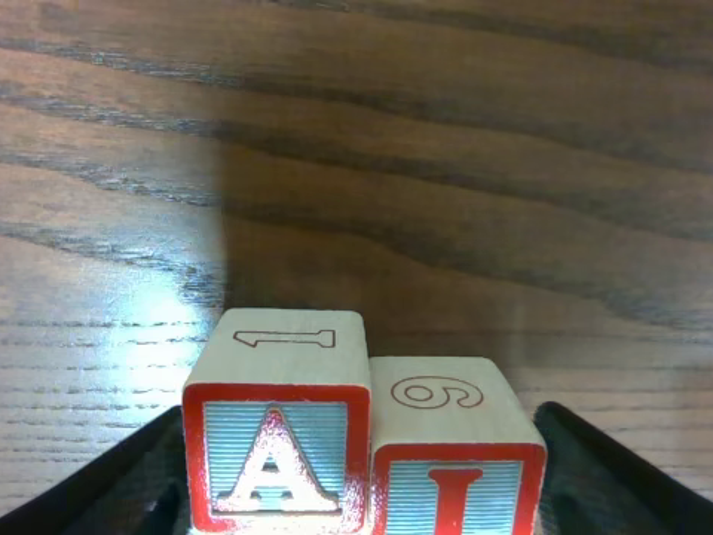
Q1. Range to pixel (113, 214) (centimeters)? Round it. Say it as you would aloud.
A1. nine centimetres

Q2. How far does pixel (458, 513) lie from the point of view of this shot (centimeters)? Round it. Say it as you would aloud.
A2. eight centimetres

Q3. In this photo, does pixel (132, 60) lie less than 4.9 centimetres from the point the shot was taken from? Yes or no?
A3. no

